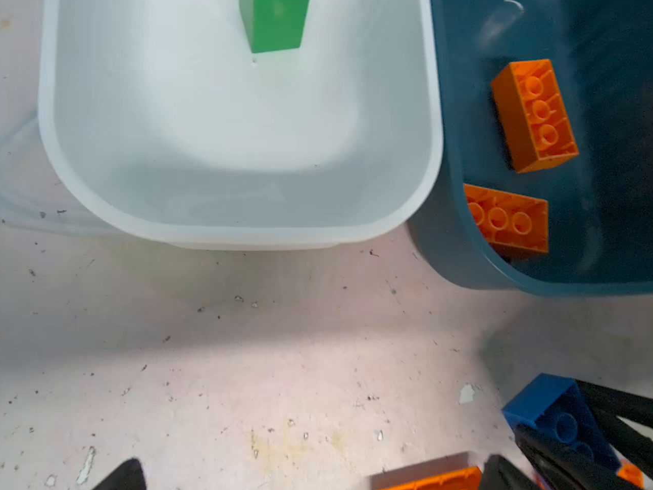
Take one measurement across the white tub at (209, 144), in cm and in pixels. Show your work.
Physical size ≈ 16.3 cm
Edge pixels: (39, 94), (438, 94)
Size in the image = 438 - 39 = 399 px
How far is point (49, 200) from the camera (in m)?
0.185
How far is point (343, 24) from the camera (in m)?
0.229
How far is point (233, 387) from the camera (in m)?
0.188
